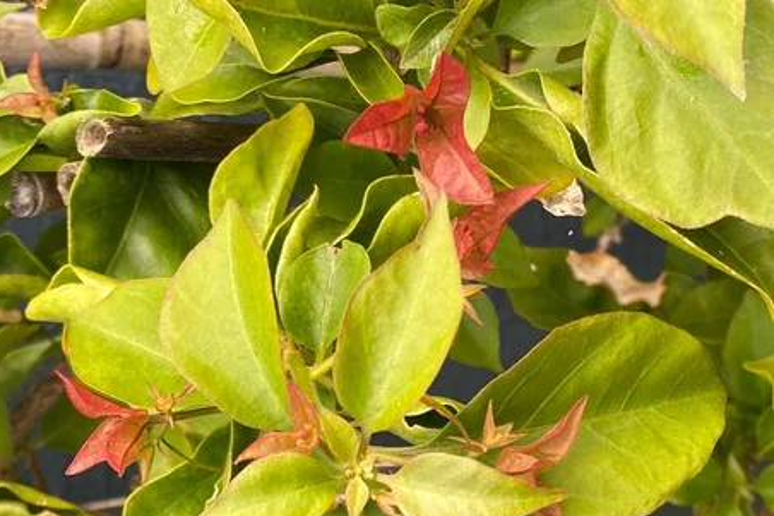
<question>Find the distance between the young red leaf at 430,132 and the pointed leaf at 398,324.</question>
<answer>The real-world distance between the young red leaf at 430,132 and the pointed leaf at 398,324 is approximately 8.0 centimeters.</answer>
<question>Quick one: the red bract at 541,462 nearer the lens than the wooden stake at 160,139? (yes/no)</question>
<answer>Yes</answer>
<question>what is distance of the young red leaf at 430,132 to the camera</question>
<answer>The young red leaf at 430,132 is at a depth of 53.9 centimeters.</answer>
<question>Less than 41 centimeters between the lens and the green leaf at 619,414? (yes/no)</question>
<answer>No</answer>
